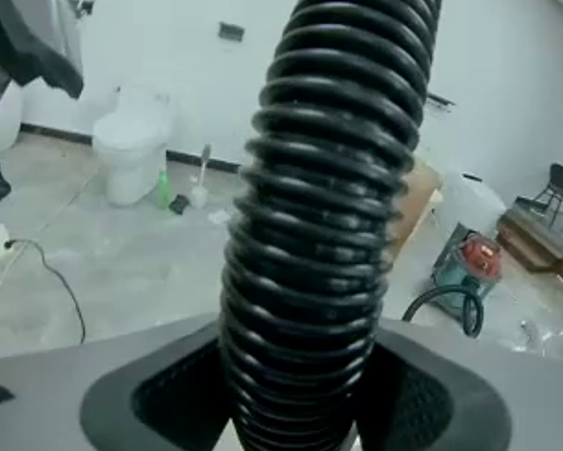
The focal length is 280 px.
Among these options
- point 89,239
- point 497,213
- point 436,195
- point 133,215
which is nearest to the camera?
point 89,239

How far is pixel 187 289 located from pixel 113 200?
0.74 meters

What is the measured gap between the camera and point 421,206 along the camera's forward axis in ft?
5.16

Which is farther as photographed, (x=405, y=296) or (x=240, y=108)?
(x=240, y=108)

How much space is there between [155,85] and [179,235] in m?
1.16

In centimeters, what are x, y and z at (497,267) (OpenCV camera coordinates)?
(114.8, 26.4, 128.2)

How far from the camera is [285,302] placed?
0.07m

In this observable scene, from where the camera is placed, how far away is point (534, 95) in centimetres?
209.1

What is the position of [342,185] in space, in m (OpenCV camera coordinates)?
(0.015, -0.010, 0.067)

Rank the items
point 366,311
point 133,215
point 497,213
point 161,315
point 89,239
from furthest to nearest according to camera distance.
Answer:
point 497,213, point 133,215, point 89,239, point 161,315, point 366,311

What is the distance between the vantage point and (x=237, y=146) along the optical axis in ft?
6.99

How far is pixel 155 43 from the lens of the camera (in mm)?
1619

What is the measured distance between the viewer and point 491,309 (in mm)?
1585

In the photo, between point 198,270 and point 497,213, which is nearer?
point 198,270

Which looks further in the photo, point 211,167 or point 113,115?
point 211,167

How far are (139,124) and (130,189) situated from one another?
38.3 centimetres

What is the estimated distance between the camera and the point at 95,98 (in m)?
1.78

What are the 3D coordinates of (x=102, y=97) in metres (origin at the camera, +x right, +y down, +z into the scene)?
(-1.390, -0.928, 1.781)

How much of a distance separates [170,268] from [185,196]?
0.59 m

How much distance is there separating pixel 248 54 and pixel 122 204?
1.32 m

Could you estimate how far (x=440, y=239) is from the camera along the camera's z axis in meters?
2.21

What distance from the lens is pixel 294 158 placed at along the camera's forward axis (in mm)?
68

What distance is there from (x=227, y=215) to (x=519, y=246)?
2769 mm
